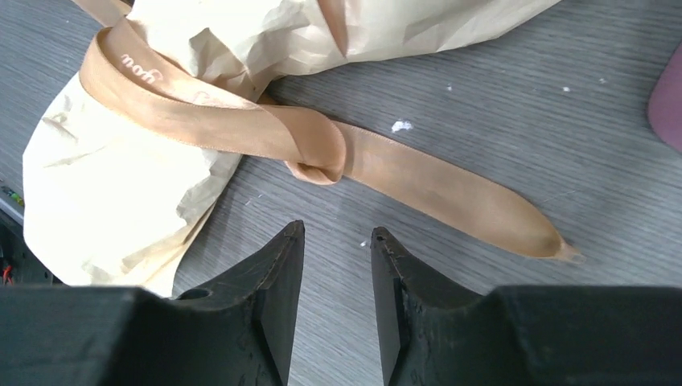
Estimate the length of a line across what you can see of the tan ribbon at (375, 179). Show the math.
True size ≈ 21.7 cm
Opposite edges: (87, 52), (550, 257)
Size in pixels = sqrt((550 - 87)^2 + (257 - 52)^2) = 506 px
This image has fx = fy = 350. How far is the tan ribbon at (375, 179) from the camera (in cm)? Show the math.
Distance from the camera = focal length * true size / size in pixels = 350 * 21.7 / 506 = 15.0 cm
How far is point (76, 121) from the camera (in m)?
0.174
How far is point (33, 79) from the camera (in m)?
0.308
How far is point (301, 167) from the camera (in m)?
0.179
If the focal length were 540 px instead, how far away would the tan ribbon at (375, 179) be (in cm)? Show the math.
Distance from the camera = focal length * true size / size in pixels = 540 * 21.7 / 506 = 23.2 cm
